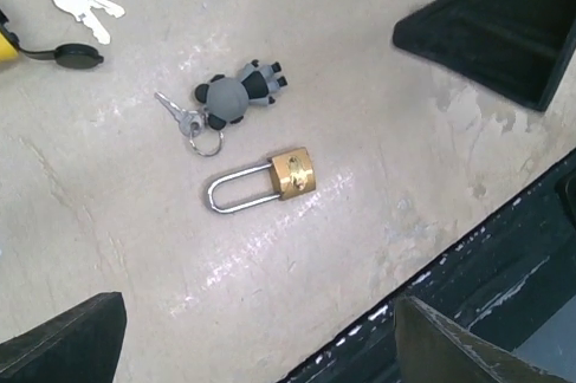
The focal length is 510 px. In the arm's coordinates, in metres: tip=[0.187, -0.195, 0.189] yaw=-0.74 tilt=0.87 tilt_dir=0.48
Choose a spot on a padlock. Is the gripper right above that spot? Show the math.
Padlock: at (292, 170)
Where the gripper would land: (157, 248)
Offset right in the image ≈ 0.086 m
Offset up in the image ≈ 0.050 m
Image right, in the arm's axes = (cos(yaw), sin(yaw)) = (cos(-0.74), sin(-0.74)) = (0.738, -0.674)
Image up, in the arm's axes = (-sin(yaw), cos(yaw)) = (0.674, 0.738)
Move = offset right × image right + offset up × image up = 0.086 × (0.738, -0.674) + 0.050 × (0.674, 0.738) = (0.097, -0.021) m
New position = tip + move = (0.187, -0.195) + (0.097, -0.021) = (0.284, -0.216) m
Length of the move = √(0.097² + (-0.021)²) = 0.099 m
Lined up (within 0.02 m)? 0.099 ≥ 0.02, so no
